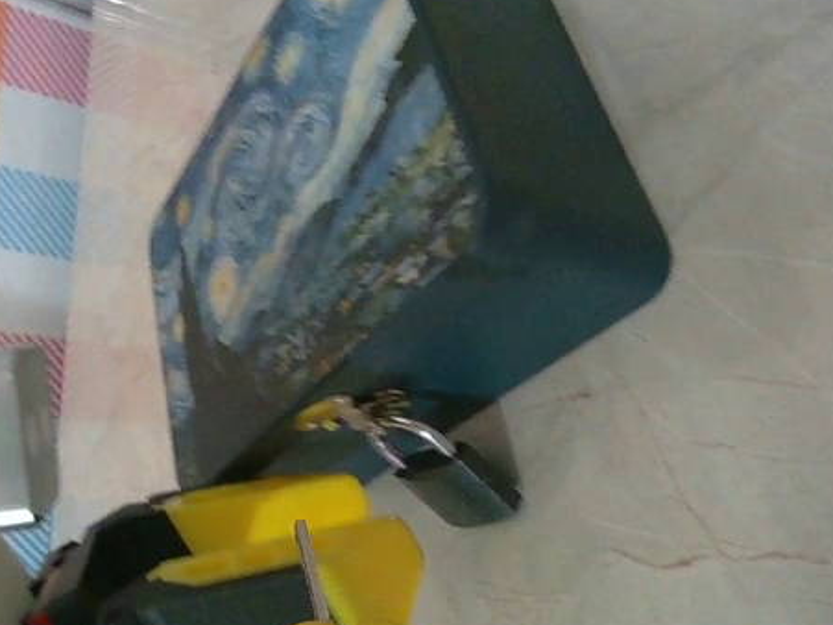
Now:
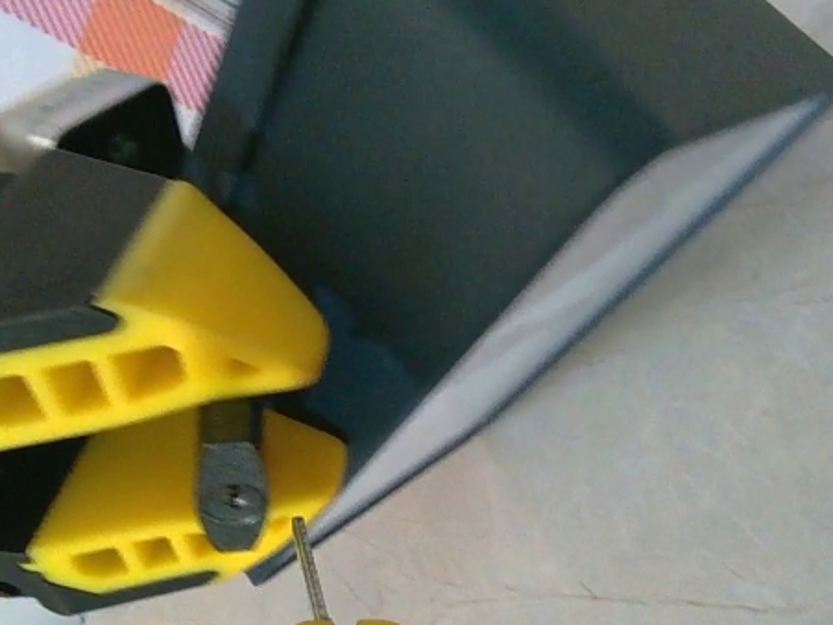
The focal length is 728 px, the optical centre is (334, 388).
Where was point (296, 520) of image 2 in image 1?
moved
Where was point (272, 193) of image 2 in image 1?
moved
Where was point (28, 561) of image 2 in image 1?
moved
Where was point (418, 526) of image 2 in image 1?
hidden
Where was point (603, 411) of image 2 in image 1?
hidden
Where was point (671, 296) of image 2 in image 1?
hidden
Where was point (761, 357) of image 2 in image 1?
hidden
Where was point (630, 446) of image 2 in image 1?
hidden
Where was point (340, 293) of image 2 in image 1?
moved
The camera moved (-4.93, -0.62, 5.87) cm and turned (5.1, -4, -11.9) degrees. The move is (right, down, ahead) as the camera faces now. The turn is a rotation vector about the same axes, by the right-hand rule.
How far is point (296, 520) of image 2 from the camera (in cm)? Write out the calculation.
Match in image 1: it moved, so can't triangulate
Estimated depth ≈ 13.3 cm
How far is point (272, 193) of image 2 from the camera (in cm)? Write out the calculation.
Match in image 1: it moved, so can't triangulate
Estimated depth ≈ 14.2 cm
